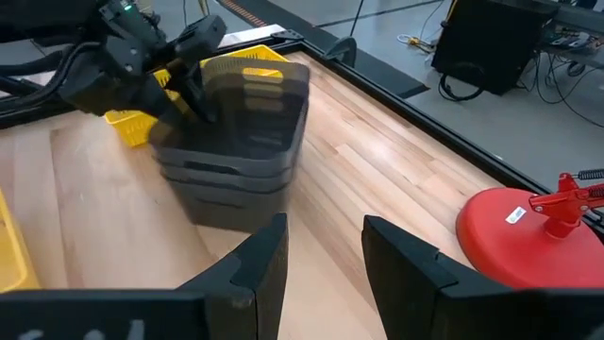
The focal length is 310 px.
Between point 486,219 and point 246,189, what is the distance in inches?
10.96

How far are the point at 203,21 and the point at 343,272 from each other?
11.33 inches

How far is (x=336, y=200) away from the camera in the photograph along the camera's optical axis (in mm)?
404

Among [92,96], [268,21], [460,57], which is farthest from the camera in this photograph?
[268,21]

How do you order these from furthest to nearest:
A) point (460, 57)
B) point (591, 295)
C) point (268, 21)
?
point (268, 21), point (460, 57), point (591, 295)

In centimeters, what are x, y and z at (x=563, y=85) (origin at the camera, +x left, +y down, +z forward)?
(-204.5, -67.3, 234.8)

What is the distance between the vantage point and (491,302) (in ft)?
0.152

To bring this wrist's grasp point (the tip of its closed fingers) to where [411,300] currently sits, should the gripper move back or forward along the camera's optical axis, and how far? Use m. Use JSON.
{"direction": "back", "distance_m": 0.038}

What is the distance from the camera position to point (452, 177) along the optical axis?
1.446ft

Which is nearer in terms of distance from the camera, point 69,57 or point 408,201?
point 69,57

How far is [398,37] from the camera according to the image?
9.869 feet

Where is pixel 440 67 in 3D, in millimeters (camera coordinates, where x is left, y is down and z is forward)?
(-1094, -818, 2376)

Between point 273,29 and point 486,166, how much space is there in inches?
24.43

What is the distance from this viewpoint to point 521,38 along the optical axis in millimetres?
1942

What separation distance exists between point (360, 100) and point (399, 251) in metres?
0.538

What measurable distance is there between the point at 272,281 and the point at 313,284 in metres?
0.267

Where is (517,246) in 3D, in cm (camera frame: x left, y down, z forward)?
(-23.7, 8.2, 33.0)

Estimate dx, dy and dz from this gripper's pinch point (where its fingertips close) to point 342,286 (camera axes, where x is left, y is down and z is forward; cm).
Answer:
(-3.3, 10.1, 21.0)

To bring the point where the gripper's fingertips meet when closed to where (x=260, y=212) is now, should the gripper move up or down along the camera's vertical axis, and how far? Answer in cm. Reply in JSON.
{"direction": "down", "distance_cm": 2.6}

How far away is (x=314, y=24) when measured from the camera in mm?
3209

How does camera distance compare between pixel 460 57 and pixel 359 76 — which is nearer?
pixel 359 76

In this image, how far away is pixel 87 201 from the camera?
395 mm

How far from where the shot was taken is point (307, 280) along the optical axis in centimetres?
32.3

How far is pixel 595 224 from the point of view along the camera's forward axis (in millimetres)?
362

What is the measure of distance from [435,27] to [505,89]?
4.483ft

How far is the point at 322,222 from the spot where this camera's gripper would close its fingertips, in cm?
27.3

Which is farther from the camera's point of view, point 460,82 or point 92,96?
point 460,82
